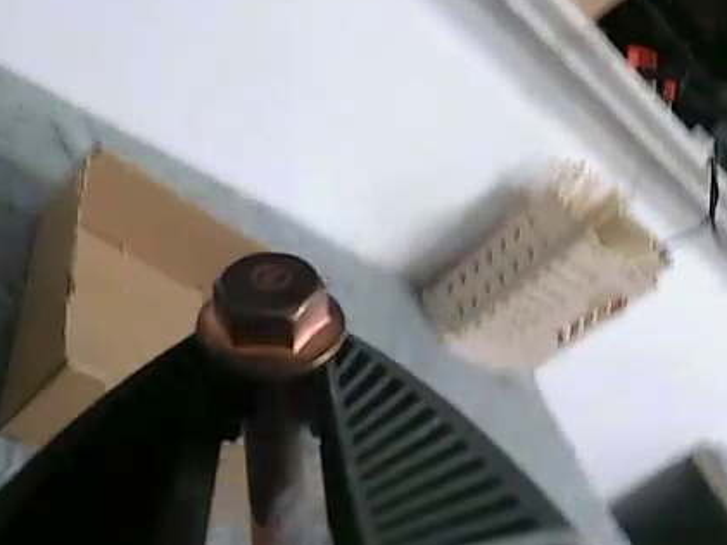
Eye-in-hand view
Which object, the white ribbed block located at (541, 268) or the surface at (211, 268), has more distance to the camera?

The white ribbed block located at (541, 268).

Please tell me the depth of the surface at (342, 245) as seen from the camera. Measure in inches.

26 in.

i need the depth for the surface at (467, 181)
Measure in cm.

66 cm.

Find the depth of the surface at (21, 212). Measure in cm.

39 cm.

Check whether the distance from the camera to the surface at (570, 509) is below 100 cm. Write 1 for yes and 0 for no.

1

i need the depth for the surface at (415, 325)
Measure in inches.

27 in.

